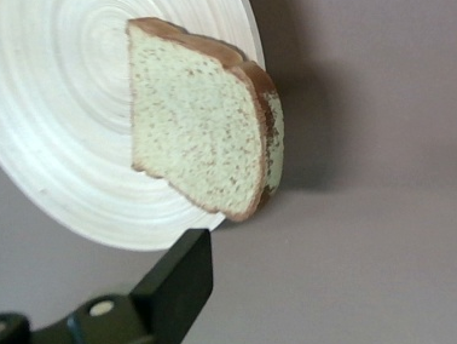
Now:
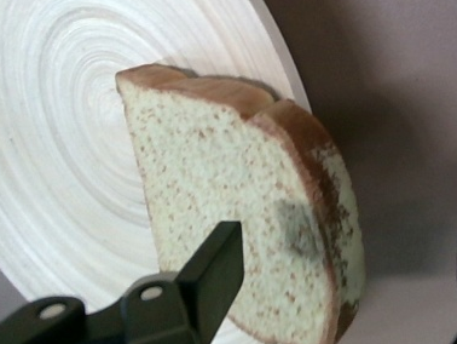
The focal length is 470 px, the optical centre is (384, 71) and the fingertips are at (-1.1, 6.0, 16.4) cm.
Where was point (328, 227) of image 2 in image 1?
[266, 138]
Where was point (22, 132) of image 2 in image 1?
[28, 46]
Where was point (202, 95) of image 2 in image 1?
[197, 48]
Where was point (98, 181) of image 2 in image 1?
[87, 94]
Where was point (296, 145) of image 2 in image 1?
[255, 89]
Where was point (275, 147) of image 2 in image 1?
[242, 87]
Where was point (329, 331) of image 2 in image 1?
[254, 201]
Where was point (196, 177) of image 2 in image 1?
[180, 100]
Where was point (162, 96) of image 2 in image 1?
[165, 43]
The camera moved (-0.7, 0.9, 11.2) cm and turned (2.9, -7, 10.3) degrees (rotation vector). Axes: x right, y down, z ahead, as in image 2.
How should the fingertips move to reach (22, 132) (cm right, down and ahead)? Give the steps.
In image 1: (28, 46)
Lens distortion: small
Without the rotation = (28, 46) rotated by (-2.9, 7, -10.3) degrees = (113, 125)
Parallax in x = 113 - 22 = 91 px
Pixels from centre = 113 - 384 = -271 px
Depth = (focal length * move right - pixels from centre * move ahead) / parallax = (470 * (-0.7) - (-271) * 11.2) / 91 = (-329 - (-3035.2)) / 91 = 2706.2 / 91 = 29.7 cm
Right of the camera ≈ -23.2 cm
Down from the camera ≈ 4.0 cm
Offset = (right, down, depth) - fingertips = (-23.2, 4.0, 29.7) - (-1.1, 6.0, 16.4) = (-22.1, -2.0, 13.3) cm
Between the fingers? no
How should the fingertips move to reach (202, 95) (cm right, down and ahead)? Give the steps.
In image 1: (197, 48)
Lens distortion: small
Without the rotation = (197, 48) rotated by (-2.9, 7, -10.3) degrees = (261, 100)
Parallax in x = 261 - 202 = 59 px
Pixels from centre = 261 - 384 = -123 px
Depth = (focal length * move right - pixels from centre * move ahead) / parallax = (470 * (-0.7) - (-123) * 11.2) / 59 = (-329 - (-1377.6)) / 59 = 1048.6 / 59 = 17.8 cm
Right of the camera = (x - centre x) * depth / focal length = (202 - 384) * 17.8 / 470 = -6.9 cm
Down from the camera = (y - centre y) * depth / focal length = (95 - 71) * 17.8 / 470 = 0.9 cm
Offset = (right, down, depth) - fingertips = (-6.9, 0.9, 17.8) - (-1.1, 6.0, 16.4) = (-5.8, -5.1, 1.4) cm
Between the fingers? no
